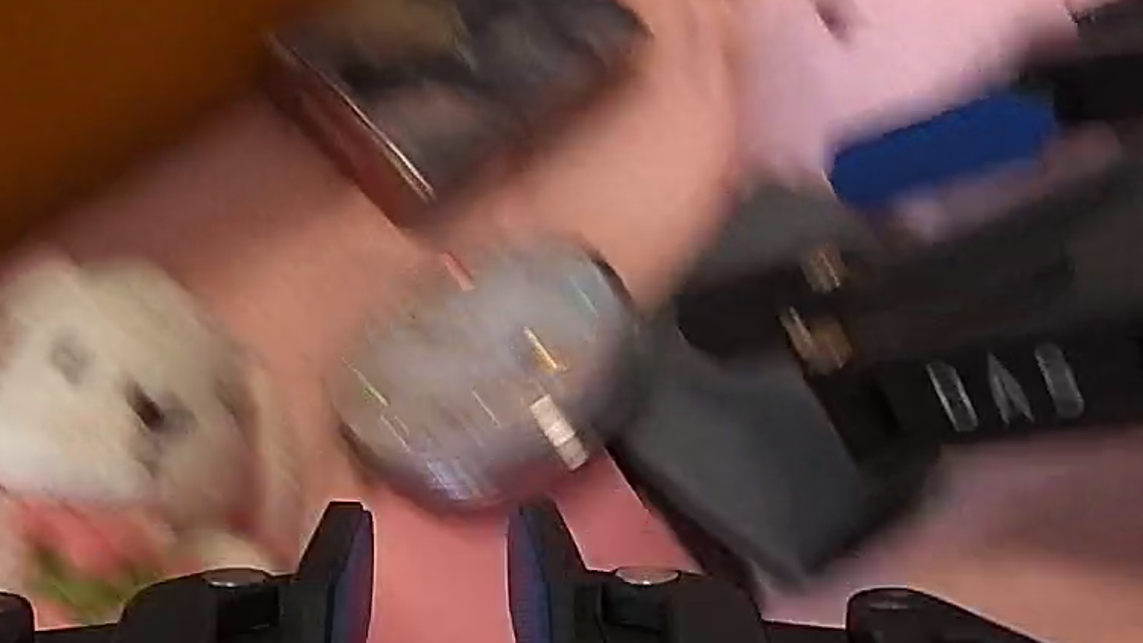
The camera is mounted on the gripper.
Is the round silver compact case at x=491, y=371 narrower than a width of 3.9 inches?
Yep.
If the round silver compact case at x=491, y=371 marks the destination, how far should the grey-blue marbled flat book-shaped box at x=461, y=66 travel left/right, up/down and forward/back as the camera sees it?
Right: 0.2 inches, down: 2.9 inches, back: 1.7 inches.
